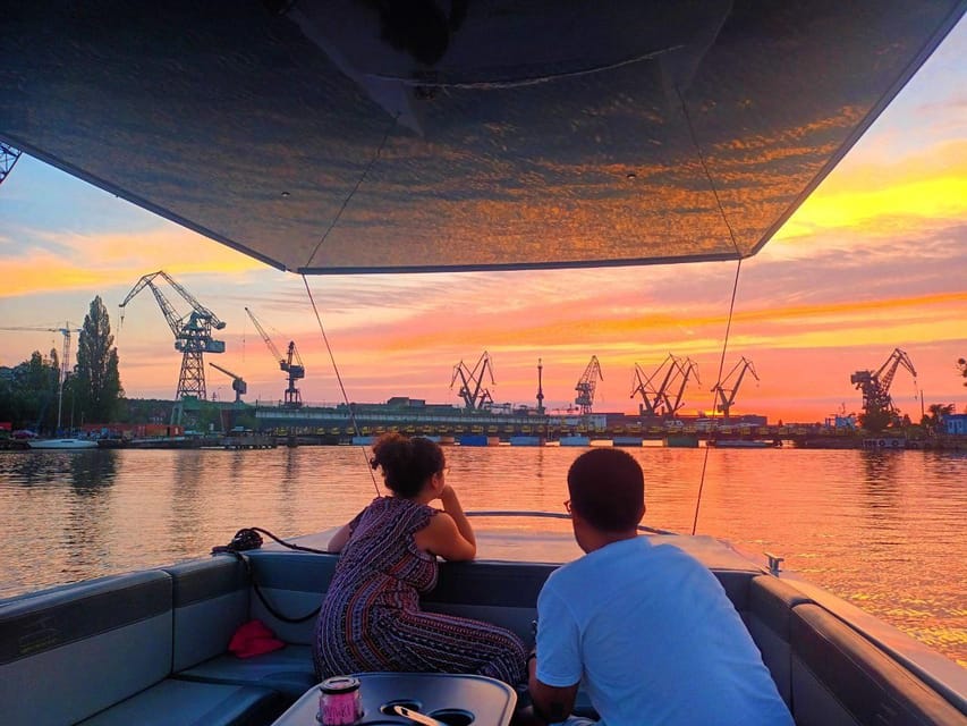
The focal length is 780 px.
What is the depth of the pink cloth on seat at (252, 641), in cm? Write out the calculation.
Edges: (228, 644), (285, 644)
Actual size ≈ 19.5 cm
Size in the image = 285 - 228 = 57 px
Distance from the camera = focal length · actual size / size in the image = 780 · 19.5 / 57 = 266.8 cm
